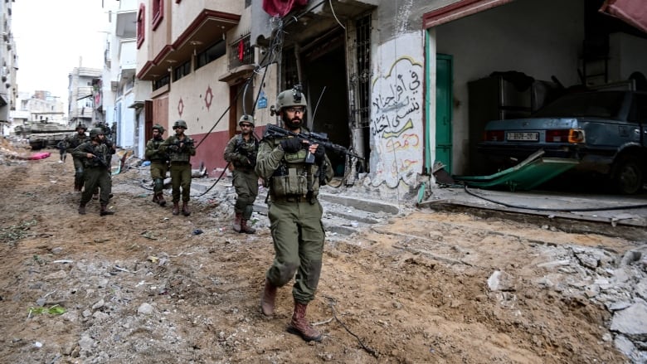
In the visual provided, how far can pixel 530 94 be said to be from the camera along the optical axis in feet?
26.7

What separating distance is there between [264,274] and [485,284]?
6.93ft

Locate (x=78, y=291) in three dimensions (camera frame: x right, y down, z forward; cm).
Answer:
(-218, 98, 374)

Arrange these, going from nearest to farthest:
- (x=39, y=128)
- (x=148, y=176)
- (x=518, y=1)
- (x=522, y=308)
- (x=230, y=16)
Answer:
(x=522, y=308), (x=518, y=1), (x=230, y=16), (x=148, y=176), (x=39, y=128)

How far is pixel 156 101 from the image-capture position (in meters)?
19.4

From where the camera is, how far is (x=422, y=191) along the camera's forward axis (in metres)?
5.97

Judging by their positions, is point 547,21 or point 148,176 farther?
point 148,176

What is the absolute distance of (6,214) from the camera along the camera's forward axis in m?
7.57

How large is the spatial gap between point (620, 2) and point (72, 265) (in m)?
5.96

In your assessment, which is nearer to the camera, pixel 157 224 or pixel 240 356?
pixel 240 356

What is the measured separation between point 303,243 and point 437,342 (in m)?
1.15

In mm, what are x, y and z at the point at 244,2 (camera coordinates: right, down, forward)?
(-2096, -4763, 11102)

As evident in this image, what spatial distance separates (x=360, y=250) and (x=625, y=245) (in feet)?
8.16

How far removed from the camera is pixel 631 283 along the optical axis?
9.96 feet

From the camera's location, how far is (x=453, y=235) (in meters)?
4.64

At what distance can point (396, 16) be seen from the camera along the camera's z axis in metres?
6.60

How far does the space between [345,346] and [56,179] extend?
13590mm

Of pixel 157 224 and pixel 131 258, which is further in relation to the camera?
pixel 157 224

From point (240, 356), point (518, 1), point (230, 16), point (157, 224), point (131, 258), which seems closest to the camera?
point (240, 356)

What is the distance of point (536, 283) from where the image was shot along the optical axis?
330cm

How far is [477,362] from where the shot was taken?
2.62 m

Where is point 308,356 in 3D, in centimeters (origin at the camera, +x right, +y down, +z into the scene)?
(-10, 112, 269)

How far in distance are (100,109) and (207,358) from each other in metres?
44.5
